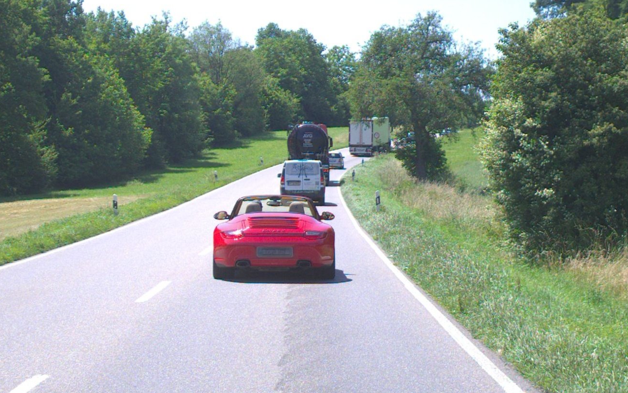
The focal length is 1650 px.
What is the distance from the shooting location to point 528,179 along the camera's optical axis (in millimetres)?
34718

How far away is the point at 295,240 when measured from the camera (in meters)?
23.4

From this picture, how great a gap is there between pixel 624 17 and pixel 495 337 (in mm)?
21679

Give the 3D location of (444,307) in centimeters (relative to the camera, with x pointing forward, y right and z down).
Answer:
(1997, 158, 133)

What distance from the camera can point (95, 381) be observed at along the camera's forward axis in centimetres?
1264

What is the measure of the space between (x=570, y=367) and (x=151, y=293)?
10.6 meters

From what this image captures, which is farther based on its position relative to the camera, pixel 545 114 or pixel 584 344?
pixel 545 114

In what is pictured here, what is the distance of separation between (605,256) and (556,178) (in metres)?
1.97

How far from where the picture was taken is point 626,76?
34.4 metres

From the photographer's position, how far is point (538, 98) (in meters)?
34.4

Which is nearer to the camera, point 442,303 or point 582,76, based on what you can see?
point 442,303

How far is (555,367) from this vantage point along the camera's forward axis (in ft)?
41.3

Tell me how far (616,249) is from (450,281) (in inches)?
401

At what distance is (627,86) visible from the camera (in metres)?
33.4

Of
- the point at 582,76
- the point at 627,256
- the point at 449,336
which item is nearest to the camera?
the point at 449,336

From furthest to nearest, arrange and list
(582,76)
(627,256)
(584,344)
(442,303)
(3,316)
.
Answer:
(582,76), (627,256), (442,303), (3,316), (584,344)

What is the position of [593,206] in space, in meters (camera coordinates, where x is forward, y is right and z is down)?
(33.53, 5.69, 0.21)

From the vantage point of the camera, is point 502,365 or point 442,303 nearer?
point 502,365

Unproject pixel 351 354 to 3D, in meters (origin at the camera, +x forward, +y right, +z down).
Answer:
(14.65, 0.33, 1.39)

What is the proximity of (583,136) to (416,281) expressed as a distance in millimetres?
10222

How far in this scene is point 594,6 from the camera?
34.7 meters

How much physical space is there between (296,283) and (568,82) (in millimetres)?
12206

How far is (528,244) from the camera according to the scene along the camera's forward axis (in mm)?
34200
